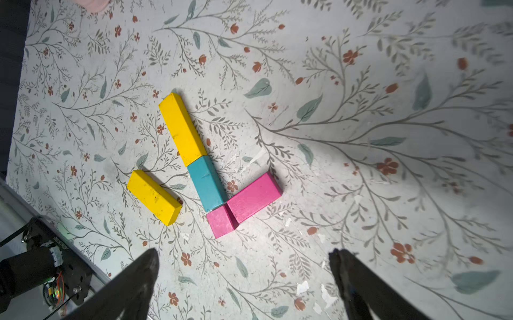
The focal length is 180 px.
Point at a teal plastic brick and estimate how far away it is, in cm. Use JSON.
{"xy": [209, 188], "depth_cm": 22.3}
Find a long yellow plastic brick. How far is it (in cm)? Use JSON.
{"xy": [164, 207], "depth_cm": 24.7}
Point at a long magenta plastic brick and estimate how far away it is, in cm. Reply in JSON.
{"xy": [257, 196], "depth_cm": 20.2}
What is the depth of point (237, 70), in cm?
22.4
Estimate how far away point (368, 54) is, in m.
0.178
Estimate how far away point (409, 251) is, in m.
0.168
